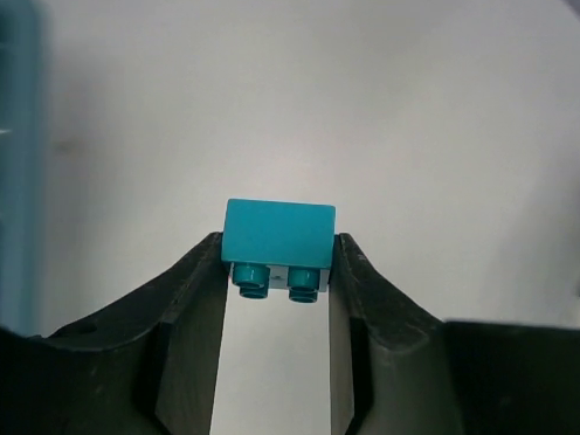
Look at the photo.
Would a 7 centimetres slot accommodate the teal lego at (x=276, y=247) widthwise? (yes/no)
Yes
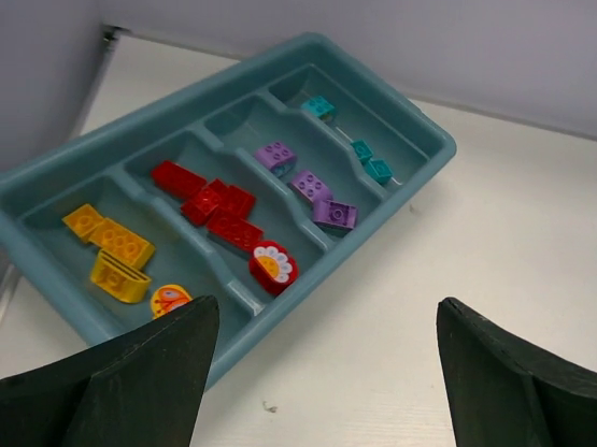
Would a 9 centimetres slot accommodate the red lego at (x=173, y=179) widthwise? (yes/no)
Yes
